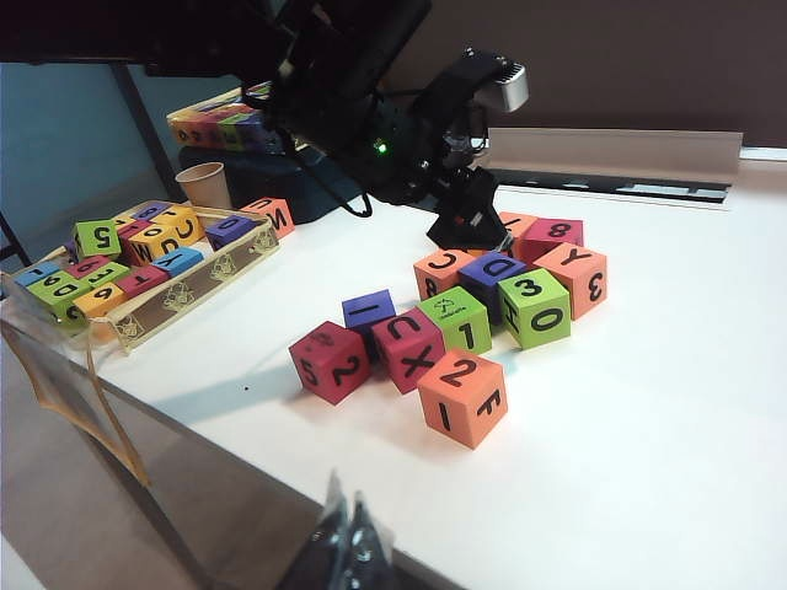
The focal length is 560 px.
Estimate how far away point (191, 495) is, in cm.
139.5
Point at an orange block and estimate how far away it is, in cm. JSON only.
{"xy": [462, 390], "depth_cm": 43.1}
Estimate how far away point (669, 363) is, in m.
0.483
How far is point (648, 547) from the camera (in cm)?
35.5
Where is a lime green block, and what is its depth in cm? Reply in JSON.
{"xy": [534, 301], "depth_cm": 51.2}
